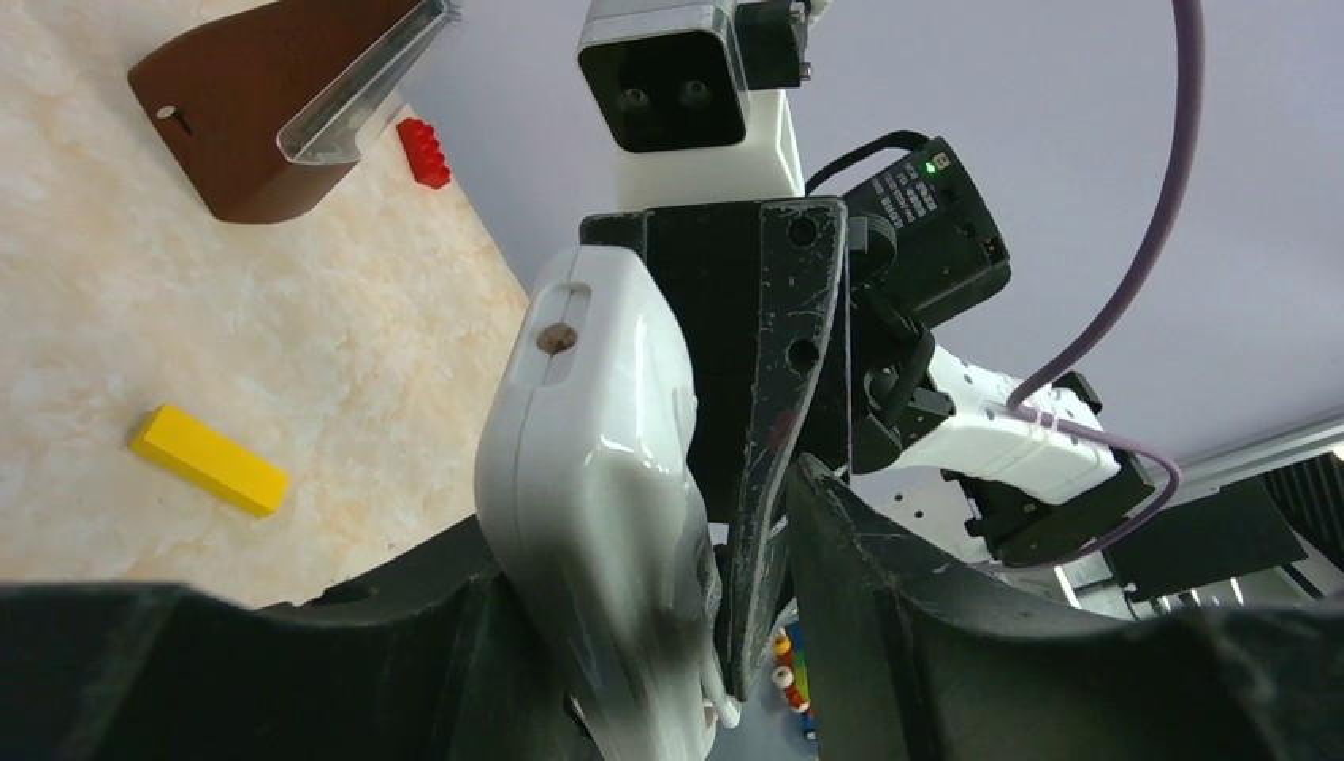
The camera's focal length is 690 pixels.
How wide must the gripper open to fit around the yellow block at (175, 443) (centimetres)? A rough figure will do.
3cm
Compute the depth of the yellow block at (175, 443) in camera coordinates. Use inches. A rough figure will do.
14in
